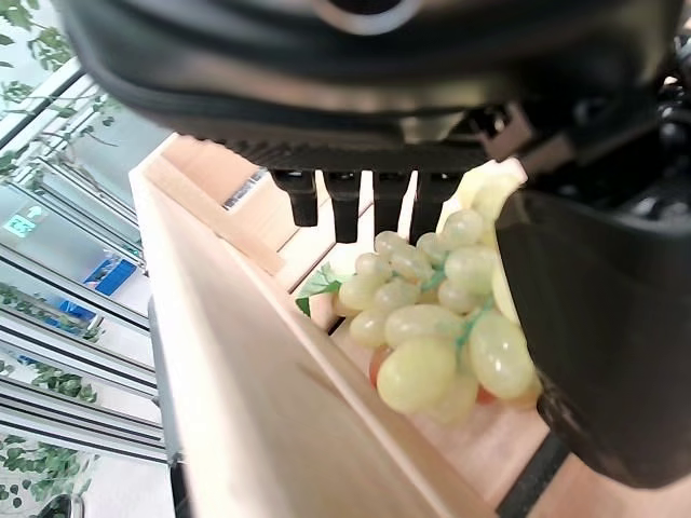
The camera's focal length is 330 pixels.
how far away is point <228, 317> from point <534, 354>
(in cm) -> 8.1 centimeters
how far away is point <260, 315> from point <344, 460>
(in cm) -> 6.9 centimeters
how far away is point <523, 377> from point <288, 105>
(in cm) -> 9.8 centimeters
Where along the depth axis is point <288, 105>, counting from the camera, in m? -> 0.051 meters
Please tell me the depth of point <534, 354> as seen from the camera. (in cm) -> 7.7 centimeters
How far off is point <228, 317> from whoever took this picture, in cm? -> 9.3 centimeters
